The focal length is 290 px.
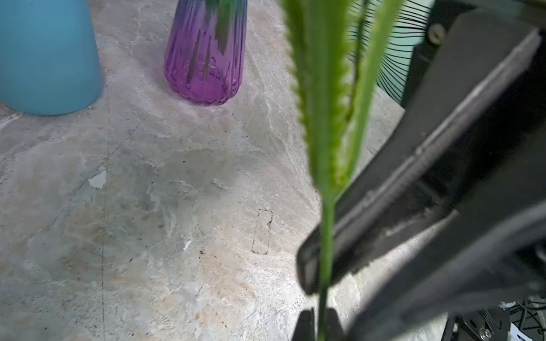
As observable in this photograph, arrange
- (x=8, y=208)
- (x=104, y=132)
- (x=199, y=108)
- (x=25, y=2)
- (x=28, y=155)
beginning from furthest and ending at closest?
(x=199, y=108)
(x=104, y=132)
(x=28, y=155)
(x=8, y=208)
(x=25, y=2)

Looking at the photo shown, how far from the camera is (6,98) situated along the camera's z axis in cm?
33.8

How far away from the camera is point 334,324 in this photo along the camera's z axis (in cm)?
8.5

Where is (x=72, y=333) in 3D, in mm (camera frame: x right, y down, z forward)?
(-157, 121, 266)

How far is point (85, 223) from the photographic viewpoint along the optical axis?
313mm

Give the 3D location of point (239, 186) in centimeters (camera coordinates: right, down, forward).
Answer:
(-4.0, 1.9, 38.5)

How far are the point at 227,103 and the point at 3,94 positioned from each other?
0.238 meters

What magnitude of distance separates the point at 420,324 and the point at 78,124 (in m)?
0.405

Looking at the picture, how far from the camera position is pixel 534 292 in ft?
0.249

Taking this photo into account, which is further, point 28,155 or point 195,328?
point 28,155

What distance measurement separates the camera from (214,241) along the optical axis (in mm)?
338

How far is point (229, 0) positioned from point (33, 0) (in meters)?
0.172

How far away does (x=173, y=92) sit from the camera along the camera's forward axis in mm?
440

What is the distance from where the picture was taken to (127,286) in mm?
293

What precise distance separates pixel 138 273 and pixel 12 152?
0.569ft

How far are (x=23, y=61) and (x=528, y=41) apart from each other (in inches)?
15.23

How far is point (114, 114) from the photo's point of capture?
39.0cm

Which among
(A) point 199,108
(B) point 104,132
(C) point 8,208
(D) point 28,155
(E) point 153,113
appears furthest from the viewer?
(A) point 199,108

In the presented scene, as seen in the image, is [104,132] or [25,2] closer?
[25,2]

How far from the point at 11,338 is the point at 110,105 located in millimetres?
239

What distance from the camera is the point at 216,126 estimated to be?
1.409ft

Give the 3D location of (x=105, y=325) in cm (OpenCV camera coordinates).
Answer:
(-13.7, 12.1, 27.4)

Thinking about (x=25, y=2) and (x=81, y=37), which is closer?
(x=25, y=2)
